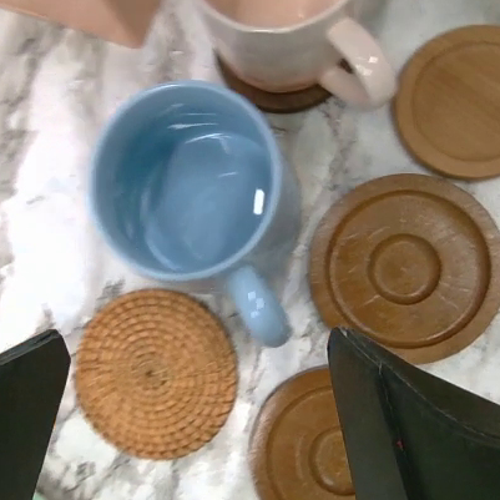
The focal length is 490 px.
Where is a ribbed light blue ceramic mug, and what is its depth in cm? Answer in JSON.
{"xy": [195, 188], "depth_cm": 30.0}
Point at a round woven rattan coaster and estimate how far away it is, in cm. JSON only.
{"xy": [156, 378], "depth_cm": 30.8}
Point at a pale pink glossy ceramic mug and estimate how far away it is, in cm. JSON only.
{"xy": [283, 29], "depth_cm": 21.1}
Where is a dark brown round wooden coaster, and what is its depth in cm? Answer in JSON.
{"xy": [297, 450], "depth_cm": 28.8}
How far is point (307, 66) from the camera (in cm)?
24.4
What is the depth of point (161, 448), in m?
0.306
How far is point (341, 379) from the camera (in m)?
0.139
